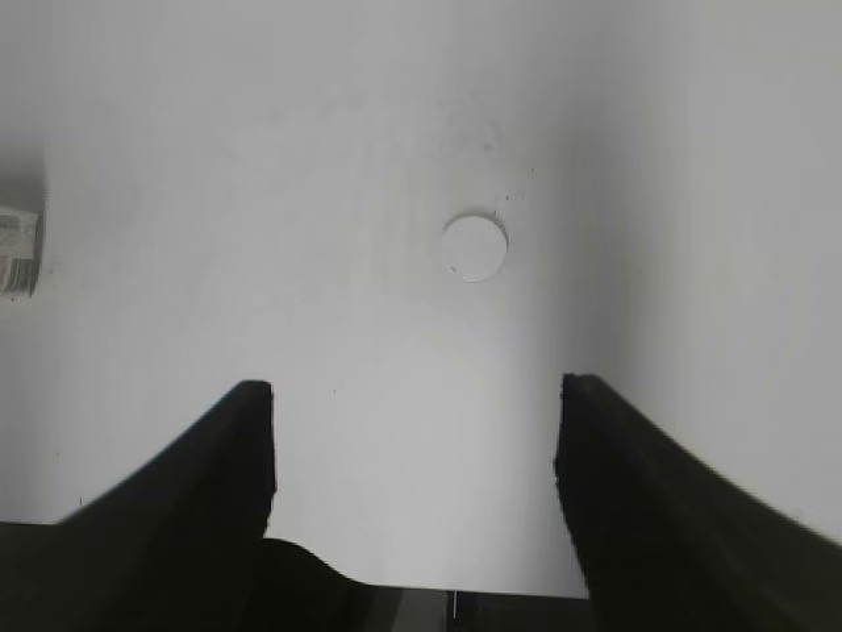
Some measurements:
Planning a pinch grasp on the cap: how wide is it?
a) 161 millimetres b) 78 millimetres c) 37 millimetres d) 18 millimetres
c
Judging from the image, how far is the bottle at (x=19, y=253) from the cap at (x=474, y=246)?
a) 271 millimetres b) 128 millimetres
a
